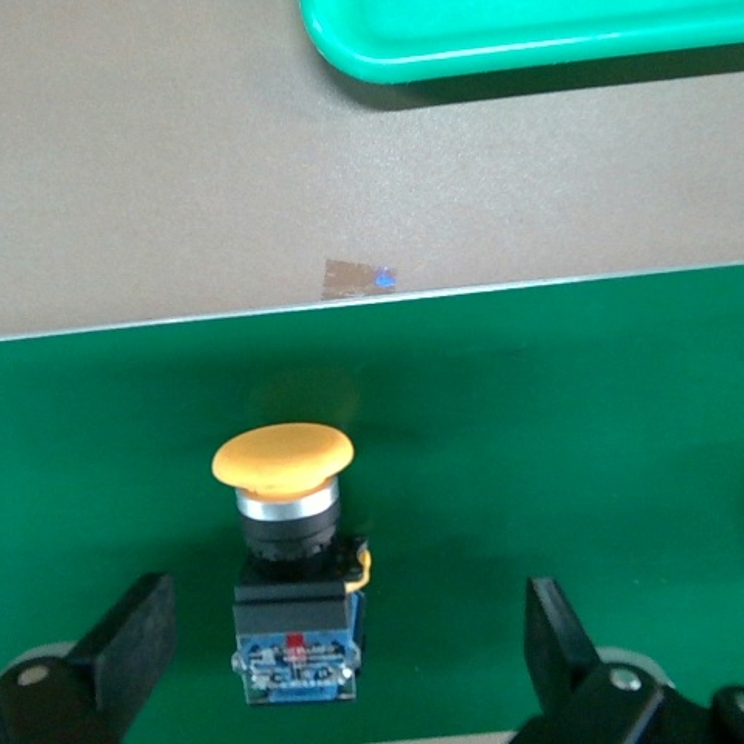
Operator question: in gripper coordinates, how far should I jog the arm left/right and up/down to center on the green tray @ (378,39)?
0.2 inches to the right, 6.9 inches up

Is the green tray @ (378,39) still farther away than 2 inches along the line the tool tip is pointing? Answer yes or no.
yes

